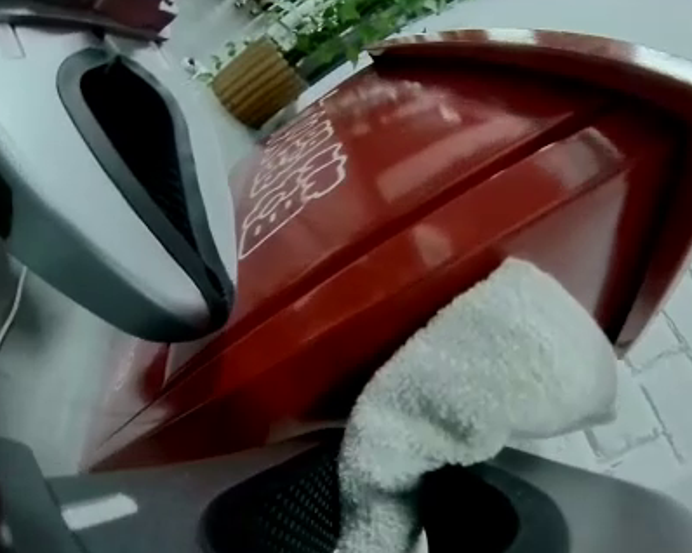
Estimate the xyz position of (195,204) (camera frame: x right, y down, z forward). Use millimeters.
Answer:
(-50, -24, 84)

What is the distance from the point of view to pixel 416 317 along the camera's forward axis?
0.261ft

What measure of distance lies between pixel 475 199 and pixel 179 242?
9.3 cm

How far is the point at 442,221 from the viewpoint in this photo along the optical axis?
0.08 meters

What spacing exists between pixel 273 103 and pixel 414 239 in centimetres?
174.1

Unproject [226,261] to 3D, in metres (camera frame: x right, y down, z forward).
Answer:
(-0.039, -0.005, 0.086)

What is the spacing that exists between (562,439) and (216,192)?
298mm

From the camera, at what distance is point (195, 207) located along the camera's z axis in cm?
8.3

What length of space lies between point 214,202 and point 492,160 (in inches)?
3.93

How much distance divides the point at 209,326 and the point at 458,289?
0.08m

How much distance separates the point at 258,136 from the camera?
1.41m

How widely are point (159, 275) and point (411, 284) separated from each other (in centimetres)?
6.9

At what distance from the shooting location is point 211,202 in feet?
0.30

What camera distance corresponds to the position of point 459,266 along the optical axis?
0.07 m

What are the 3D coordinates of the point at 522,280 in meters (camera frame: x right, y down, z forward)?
(0.047, 0.000, 0.061)

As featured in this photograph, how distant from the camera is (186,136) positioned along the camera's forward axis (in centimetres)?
8.8

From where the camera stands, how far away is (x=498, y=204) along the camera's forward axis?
0.239ft

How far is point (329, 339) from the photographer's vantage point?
0.230 ft
